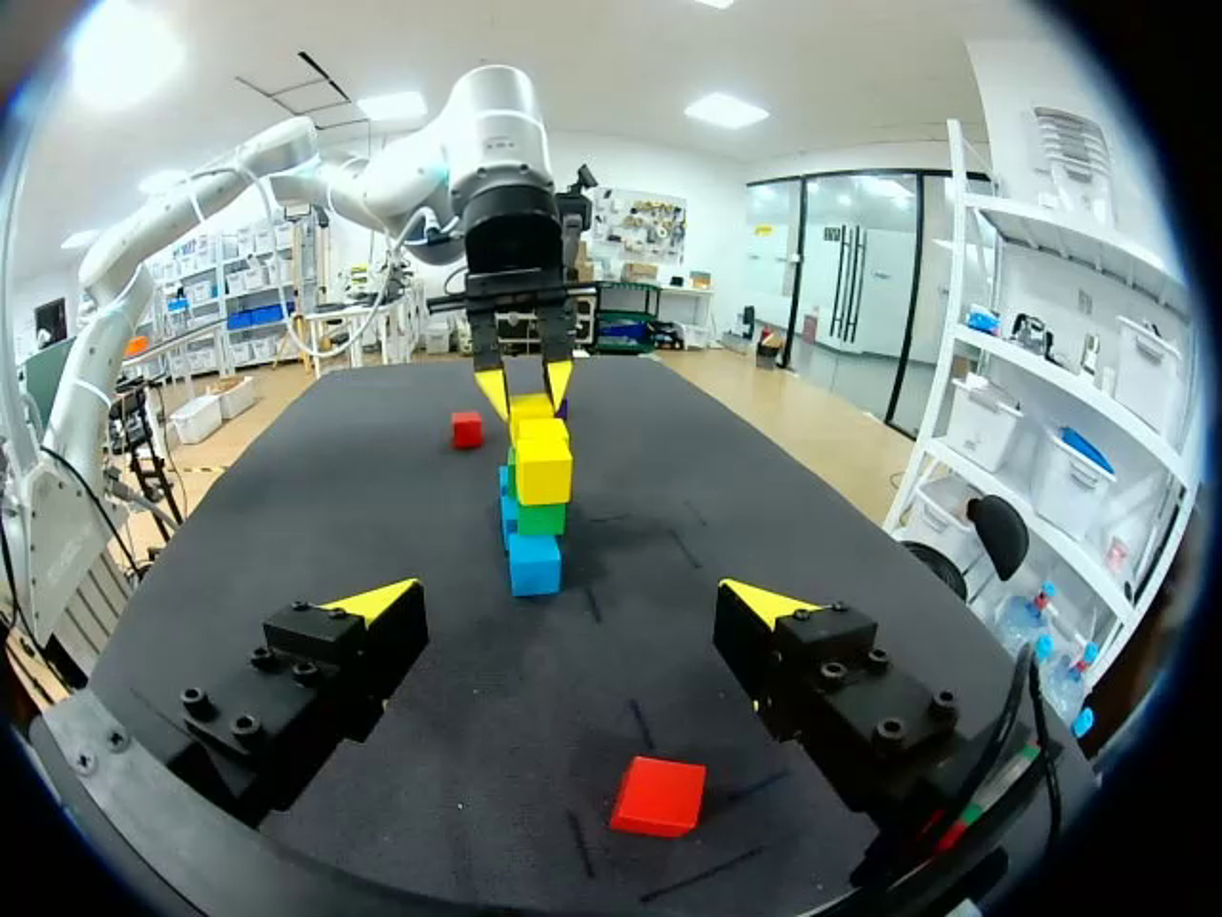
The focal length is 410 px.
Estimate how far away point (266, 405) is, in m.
2.461
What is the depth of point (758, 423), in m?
2.597
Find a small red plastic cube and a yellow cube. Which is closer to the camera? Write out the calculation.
Small red plastic cube: pixel (468, 425), depth ≈ 42.1 cm
Yellow cube: pixel (545, 459), depth ≈ 22.6 cm
Depths: 22.6 < 42.1
Closer to the camera: yellow cube
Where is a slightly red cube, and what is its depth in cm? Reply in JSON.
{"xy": [676, 784], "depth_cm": 11.2}
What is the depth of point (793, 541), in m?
0.302
